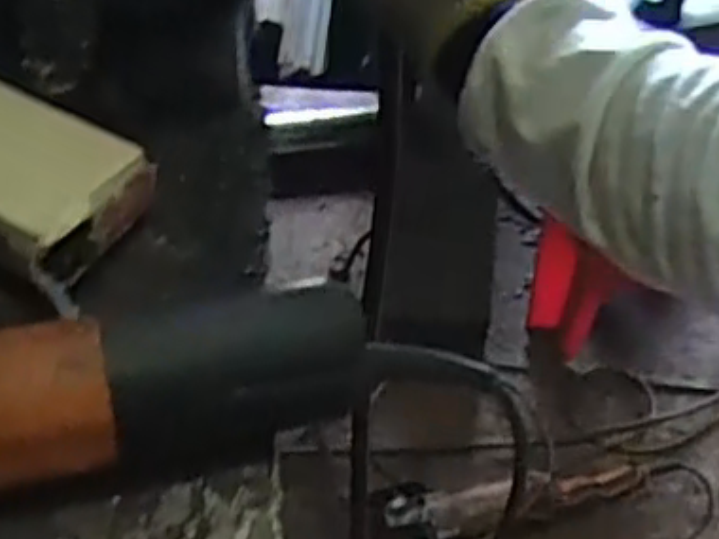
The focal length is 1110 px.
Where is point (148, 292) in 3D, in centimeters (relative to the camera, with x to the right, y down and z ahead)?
(-9.9, 1.1, 51.6)

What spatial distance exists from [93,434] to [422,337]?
1.064m

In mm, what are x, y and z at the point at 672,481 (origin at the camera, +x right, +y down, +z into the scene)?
(415, 281, 1493)

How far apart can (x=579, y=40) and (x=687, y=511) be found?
1140 mm

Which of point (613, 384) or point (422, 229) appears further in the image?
point (613, 384)

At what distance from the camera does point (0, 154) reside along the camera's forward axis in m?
0.503

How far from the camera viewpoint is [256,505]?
17.80 inches

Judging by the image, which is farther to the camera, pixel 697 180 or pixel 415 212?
pixel 415 212

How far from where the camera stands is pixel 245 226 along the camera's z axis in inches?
21.62

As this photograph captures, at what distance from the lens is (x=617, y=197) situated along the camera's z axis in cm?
45.9

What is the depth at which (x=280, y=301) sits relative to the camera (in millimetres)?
441

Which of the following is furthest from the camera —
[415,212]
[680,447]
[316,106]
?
[316,106]

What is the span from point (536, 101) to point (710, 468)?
1.154 m

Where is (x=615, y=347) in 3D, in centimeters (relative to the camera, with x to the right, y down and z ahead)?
(36.2, 11.0, 158.6)

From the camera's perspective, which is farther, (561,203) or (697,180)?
(561,203)

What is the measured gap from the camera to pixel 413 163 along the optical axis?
1.320 m

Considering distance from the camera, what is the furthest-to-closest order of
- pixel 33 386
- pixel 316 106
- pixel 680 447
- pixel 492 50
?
pixel 316 106
pixel 680 447
pixel 492 50
pixel 33 386

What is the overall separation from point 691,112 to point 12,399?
0.281 m

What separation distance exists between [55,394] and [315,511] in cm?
80.6

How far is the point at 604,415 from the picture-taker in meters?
1.532

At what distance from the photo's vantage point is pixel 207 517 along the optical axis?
0.450 metres

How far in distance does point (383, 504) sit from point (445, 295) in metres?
0.276

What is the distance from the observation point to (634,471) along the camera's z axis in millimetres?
1483
